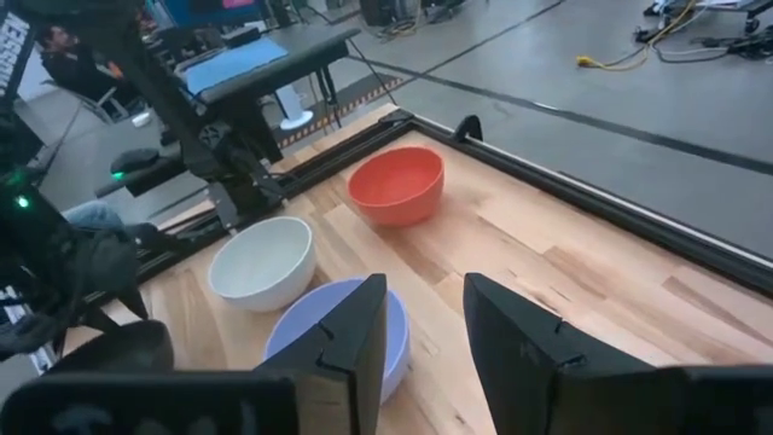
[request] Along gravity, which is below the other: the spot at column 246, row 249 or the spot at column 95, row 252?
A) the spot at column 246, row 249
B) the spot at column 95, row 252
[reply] A)
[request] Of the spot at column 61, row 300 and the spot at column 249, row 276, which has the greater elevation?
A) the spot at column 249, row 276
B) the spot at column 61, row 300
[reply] B)
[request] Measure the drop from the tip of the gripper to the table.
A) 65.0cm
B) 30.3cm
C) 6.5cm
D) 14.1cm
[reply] B)
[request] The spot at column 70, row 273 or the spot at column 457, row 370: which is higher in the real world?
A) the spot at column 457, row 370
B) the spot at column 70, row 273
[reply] B)
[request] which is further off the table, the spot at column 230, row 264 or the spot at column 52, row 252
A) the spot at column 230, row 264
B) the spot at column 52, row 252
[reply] B)
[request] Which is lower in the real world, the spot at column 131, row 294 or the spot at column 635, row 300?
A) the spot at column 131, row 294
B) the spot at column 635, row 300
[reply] B)
